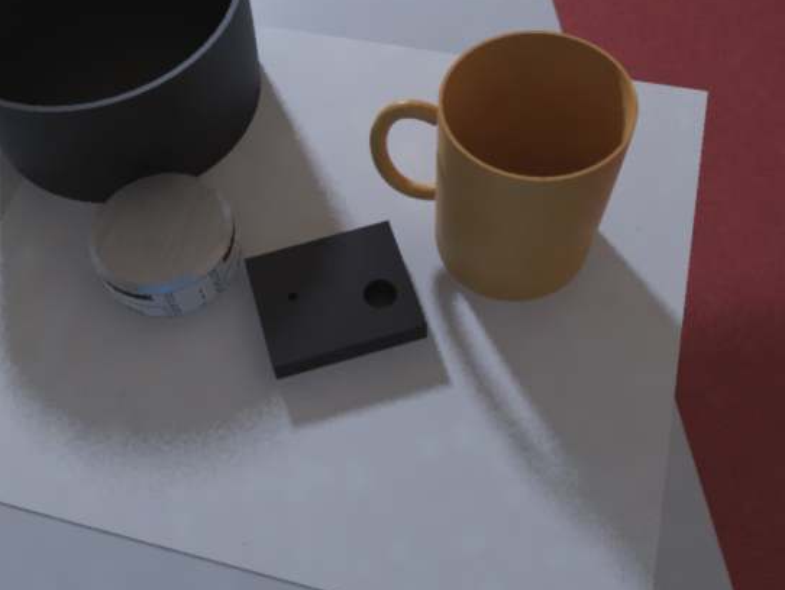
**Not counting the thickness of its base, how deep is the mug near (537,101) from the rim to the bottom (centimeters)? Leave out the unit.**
11

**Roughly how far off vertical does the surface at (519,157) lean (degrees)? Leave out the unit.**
2

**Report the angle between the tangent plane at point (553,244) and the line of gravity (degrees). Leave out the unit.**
1

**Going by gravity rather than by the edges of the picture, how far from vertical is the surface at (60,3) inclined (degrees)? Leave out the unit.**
4

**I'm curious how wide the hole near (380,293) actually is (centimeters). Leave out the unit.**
2

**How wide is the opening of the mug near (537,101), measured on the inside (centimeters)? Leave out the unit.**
9

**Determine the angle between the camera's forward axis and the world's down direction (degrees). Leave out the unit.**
30

